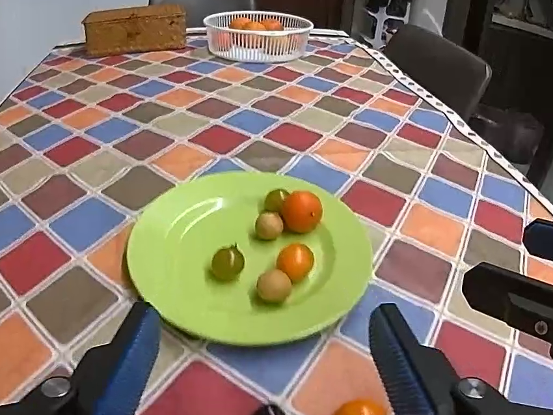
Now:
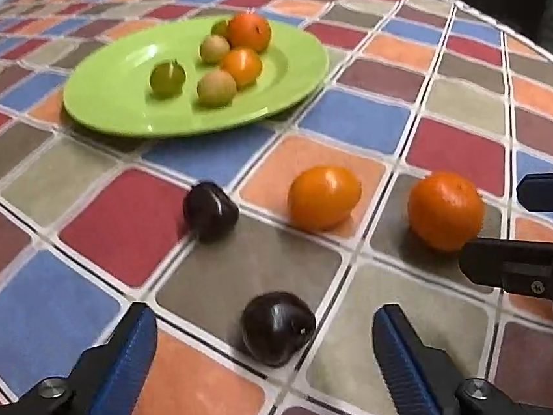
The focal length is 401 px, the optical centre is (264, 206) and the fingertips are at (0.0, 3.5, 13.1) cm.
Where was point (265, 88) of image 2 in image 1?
[315, 284]
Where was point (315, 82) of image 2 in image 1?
[359, 288]
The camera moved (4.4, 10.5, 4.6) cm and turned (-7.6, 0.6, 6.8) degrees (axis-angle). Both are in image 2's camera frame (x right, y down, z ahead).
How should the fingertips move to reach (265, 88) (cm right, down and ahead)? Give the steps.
Same point in image 1: (315, 284)
Lens distortion: small
Without the rotation = (315, 284) rotated by (7.6, -0.6, -6.8) degrees = (316, 224)
Parallax in y = 224 - 88 = 136 px
Pixels from centre = 224 - 206 = 18 px
Depth = (focal length × move down - pixels from centre × move ahead) / parallax = (401 × 10.5 - 18 × 4.6) / 136 = (4210.5 - 82.8) / 136 = 4127.7 / 136 = 30.4 cm
Right of the camera ≈ 0.1 cm
Down from the camera ≈ -9.3 cm
From the fingertips = (right, down, depth) - fingertips = (0.1, -9.3, 30.4) - (0.0, 3.5, 13.1) = (0.1, -12.8, 17.3) cm
Between the fingers? no
